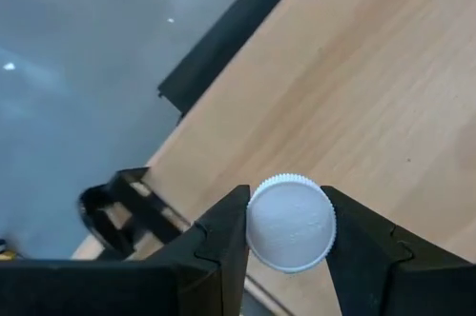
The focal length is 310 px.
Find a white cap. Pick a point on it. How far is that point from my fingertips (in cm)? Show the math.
Where the fingertips would meet: pixel (290, 201), depth ≈ 11.0 cm
White cap: pixel (290, 209), depth ≈ 8.5 cm
Ahead = object depth − fingertip depth = 8.5 − 11.0 = -2.5 cm
Right of the fingertips ≈ -0.2 cm
Down from the fingertips ≈ -0.2 cm
Total distance = √(ahead² + right² + down²) = √((-2.5)² + (-0.2)² + (-0.2)²) = 2.5 cm
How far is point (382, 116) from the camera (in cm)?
16.4
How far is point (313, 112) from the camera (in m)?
0.169
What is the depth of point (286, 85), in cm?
17.0
